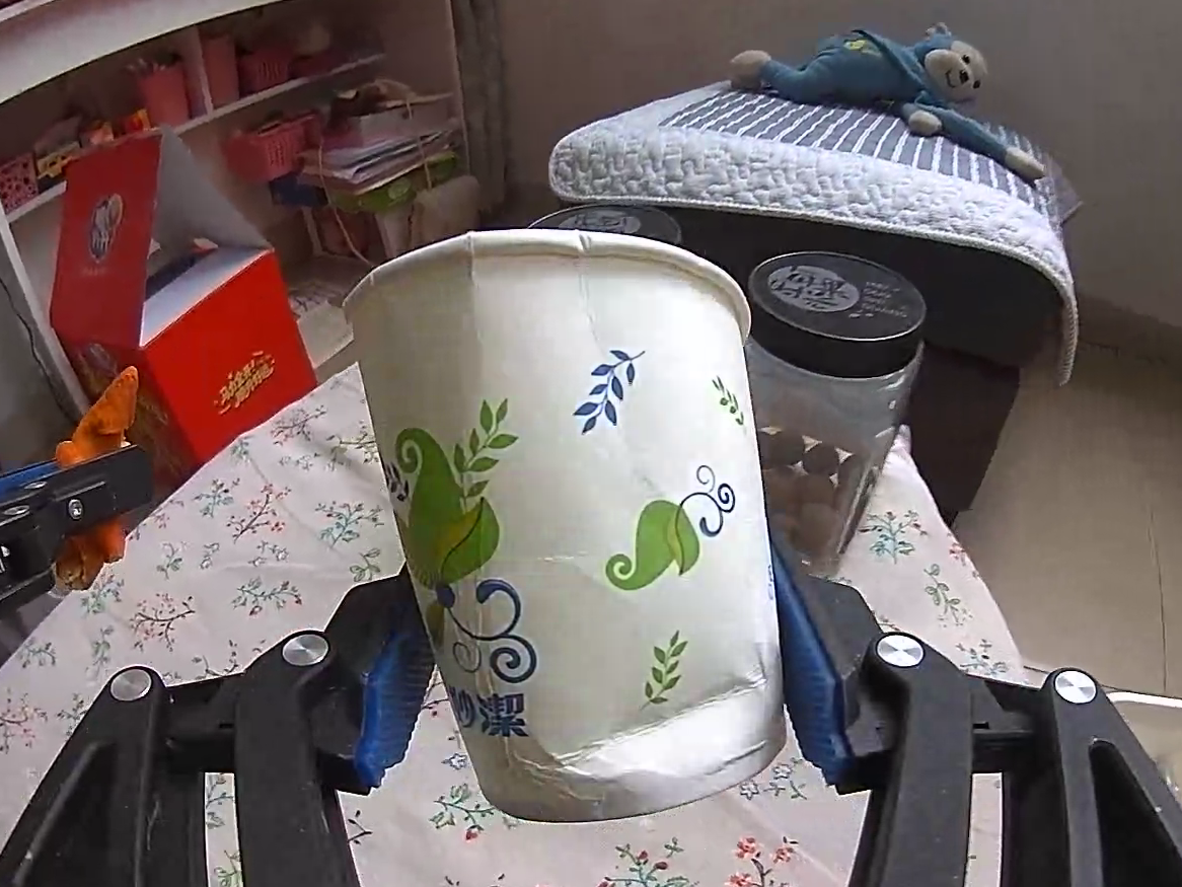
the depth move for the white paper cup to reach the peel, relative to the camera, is farther
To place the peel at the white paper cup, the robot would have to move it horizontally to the right in the image.
